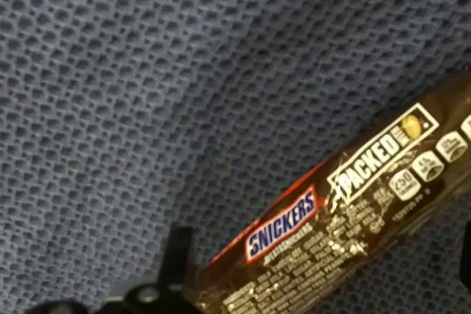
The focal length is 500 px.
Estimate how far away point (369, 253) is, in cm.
15.7
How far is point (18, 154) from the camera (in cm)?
16.9
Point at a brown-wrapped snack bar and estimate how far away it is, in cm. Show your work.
Location: (362, 200)
Opposite edges: (340, 151), (403, 235)
Size in pixels = sqrt((403 - 340)**2 + (235 - 151)**2) = 105 px
Actual size ~ 3.3 cm
Depth = focal length * actual size / size in pixels = 500 * 3.3 / 105 = 15.7 cm
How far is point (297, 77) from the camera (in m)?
0.16
